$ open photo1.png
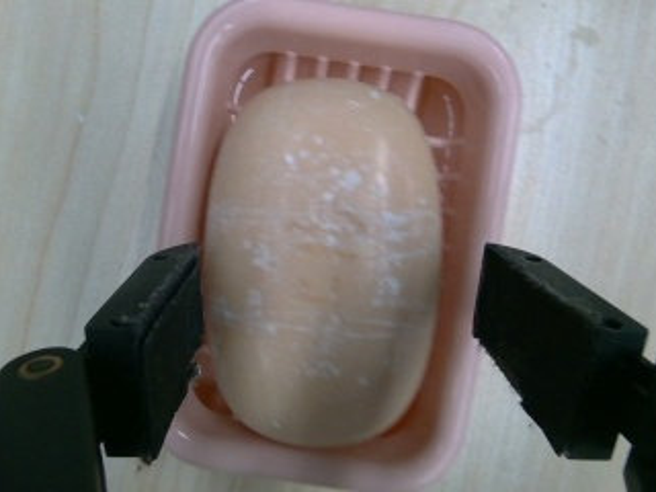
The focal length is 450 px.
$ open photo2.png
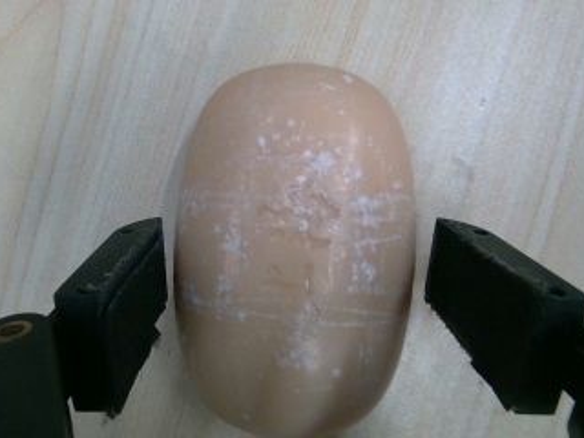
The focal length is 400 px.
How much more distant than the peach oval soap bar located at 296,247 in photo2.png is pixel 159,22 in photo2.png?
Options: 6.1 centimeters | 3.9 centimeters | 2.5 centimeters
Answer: 3.9 centimeters
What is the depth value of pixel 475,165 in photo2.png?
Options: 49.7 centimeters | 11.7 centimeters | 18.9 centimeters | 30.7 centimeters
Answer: 11.7 centimeters
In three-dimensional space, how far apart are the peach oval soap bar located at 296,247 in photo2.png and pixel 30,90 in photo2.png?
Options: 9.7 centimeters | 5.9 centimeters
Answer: 9.7 centimeters
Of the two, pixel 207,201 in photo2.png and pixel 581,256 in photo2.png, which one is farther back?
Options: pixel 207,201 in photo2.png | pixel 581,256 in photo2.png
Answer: pixel 581,256 in photo2.png
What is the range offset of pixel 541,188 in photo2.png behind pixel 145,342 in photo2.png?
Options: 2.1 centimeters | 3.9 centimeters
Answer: 3.9 centimeters
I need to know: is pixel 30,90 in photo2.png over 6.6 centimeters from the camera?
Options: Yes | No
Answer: Yes
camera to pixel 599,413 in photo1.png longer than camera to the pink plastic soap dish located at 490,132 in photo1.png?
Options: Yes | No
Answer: No
